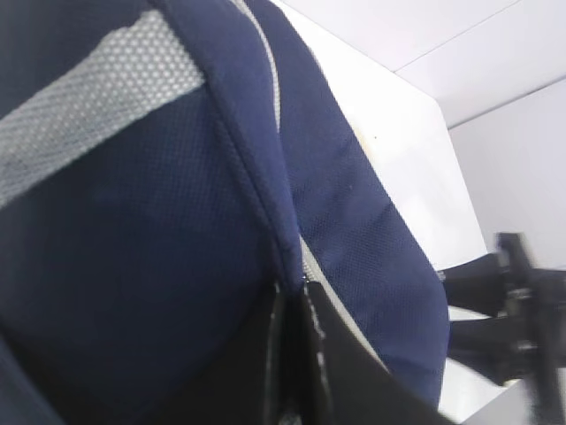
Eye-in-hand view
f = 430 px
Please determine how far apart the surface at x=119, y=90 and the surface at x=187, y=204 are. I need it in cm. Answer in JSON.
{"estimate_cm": 3}
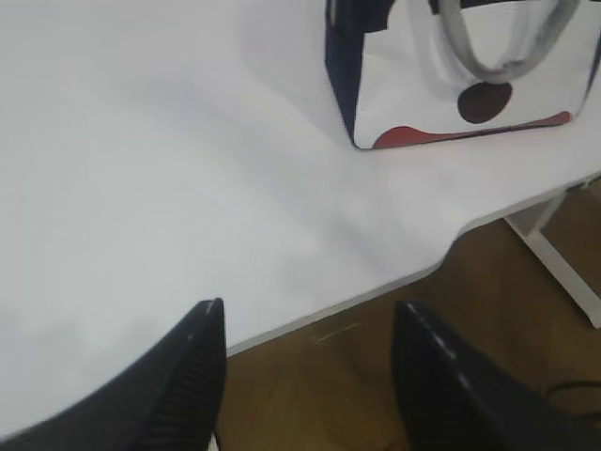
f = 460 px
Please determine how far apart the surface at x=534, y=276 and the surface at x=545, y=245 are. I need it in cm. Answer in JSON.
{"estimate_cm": 9}
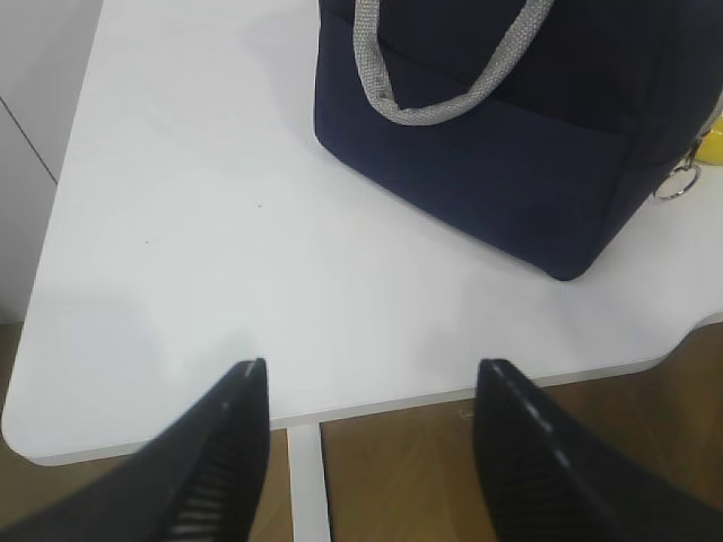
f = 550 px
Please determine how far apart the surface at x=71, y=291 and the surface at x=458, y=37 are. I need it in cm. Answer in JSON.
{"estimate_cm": 28}
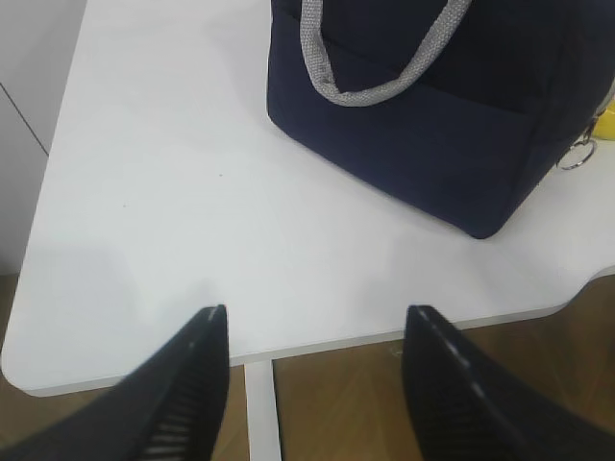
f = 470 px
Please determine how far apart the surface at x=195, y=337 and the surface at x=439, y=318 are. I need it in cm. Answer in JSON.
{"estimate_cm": 5}
